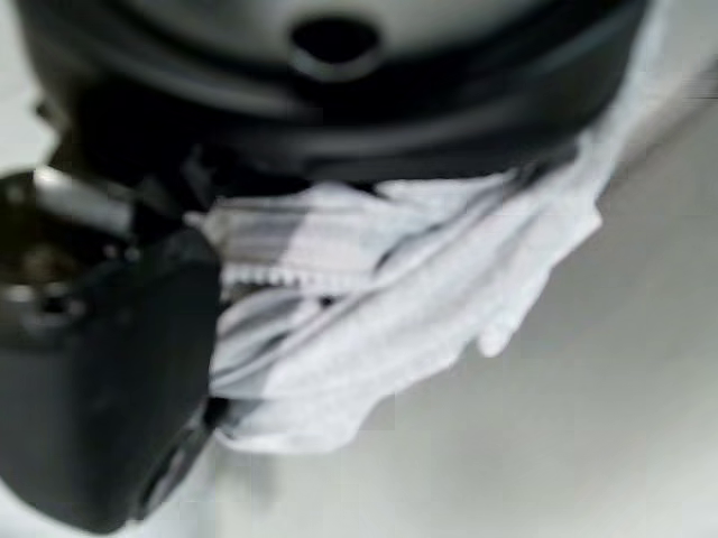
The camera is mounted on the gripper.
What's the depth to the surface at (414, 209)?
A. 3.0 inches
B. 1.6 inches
A
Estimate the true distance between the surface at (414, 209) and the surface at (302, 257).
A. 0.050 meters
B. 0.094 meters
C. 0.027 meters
C
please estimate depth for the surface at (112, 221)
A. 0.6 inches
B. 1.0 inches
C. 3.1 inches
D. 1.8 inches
D
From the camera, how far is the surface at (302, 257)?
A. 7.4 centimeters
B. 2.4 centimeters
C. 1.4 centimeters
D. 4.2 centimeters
A
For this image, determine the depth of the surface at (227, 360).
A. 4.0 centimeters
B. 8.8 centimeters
B
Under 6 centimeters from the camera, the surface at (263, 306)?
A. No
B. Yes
A
